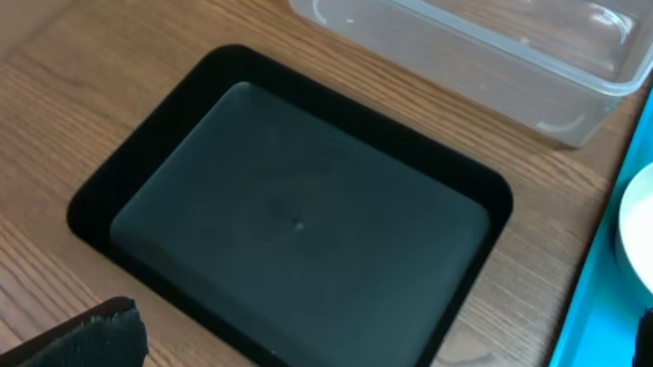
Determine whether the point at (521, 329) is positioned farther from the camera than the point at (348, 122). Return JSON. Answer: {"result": false}
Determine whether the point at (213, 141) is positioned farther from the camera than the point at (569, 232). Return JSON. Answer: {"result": true}
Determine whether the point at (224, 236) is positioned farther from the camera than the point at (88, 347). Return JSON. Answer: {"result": true}
